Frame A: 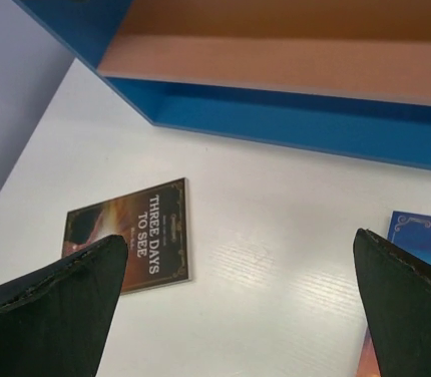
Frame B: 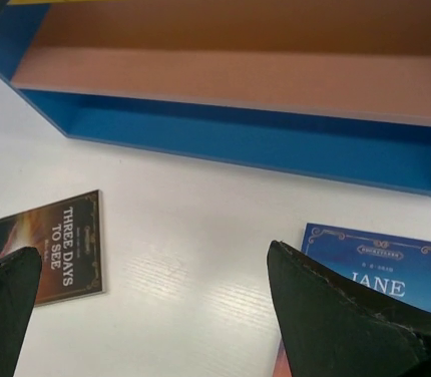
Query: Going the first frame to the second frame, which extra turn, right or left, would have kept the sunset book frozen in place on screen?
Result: Left.
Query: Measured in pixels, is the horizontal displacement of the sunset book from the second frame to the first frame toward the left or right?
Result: Right.
